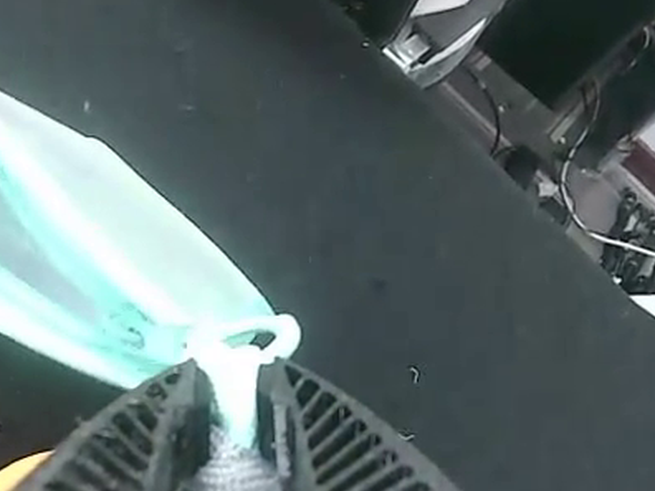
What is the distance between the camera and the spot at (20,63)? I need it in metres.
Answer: 0.379 m
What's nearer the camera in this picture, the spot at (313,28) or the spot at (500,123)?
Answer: the spot at (313,28)
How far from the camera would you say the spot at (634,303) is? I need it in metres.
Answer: 0.469 m
